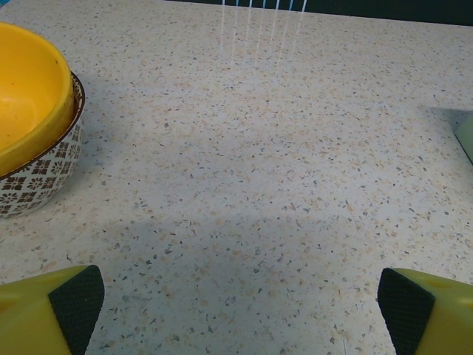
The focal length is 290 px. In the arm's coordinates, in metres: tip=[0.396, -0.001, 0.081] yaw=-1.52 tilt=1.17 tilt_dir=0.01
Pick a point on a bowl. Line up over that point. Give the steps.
Bowl: at (26, 188)
Spot straight below the gripper: (227, 331)
Error right in the image ≈ -0.101 m
Error up in the image ≈ 0.048 m
Image right, in the arm's axes = (cos(yaw), sin(yaw)) = (cos(-1.52), sin(-1.52)) = (0.051, -0.999)
Image up, in the arm's axes = (-sin(yaw), cos(yaw)) = (0.999, 0.051)
Move = error right × image right + error up × image up = -0.101 × (0.051, -0.999) + 0.048 × (0.999, 0.051) = (0.043, 0.103) m
New position = tip + move = (0.396, -0.001) + (0.043, 0.103) = (0.439, 0.102) m
Distance to move = √(0.043² + 0.103²) = 0.112 m
Already lined up (within 0.02 m)? 0.112 ≥ 0.02, so no
